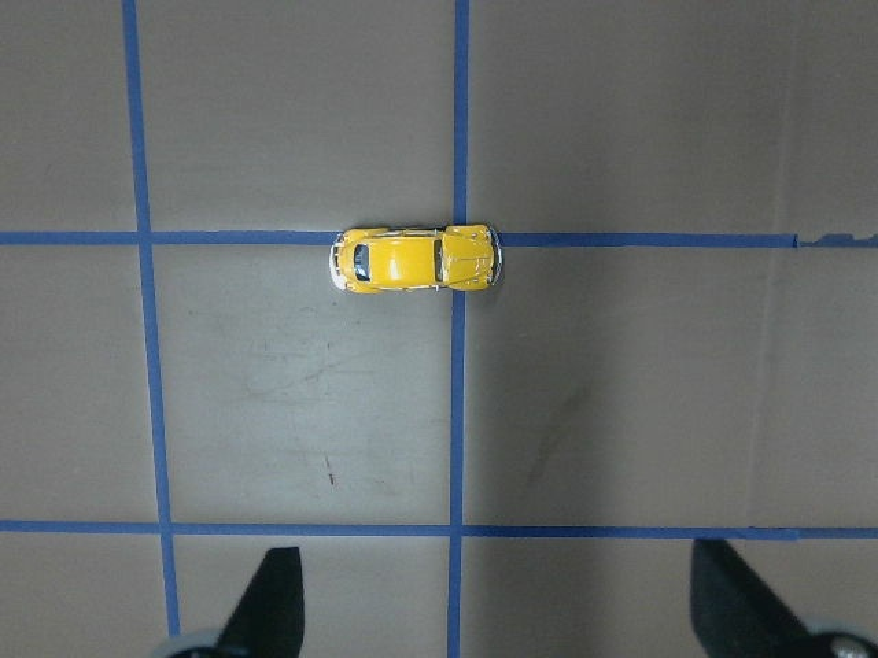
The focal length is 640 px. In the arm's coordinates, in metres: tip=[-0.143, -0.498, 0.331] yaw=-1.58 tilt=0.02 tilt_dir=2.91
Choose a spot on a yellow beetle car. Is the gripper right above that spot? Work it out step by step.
Yellow beetle car: pixel (453, 257)
Going straight down, the gripper lands at: (463, 347)
Gap right in the image ≈ -0.007 m
Gap up in the image ≈ 0.071 m
Image right, in the arm's axes = (cos(yaw), sin(yaw)) = (cos(-1.58), sin(-1.58)) = (-0.009, -1.000)
Image up, in the arm's axes = (-sin(yaw), cos(yaw)) = (1.000, -0.009)
Move = gap right × image right + gap up × image up = -0.007 × (-0.009, -1.000) + 0.071 × (1.000, -0.009) = (0.071, 0.006) m
Goal = tip + move = (-0.143, -0.498) + (0.071, 0.006) = (-0.072, -0.492) m
Distance to move = √(0.071² + 0.006²) = 0.071 m
Lined up (within 0.02 m)? 0.071 ≥ 0.02, so no
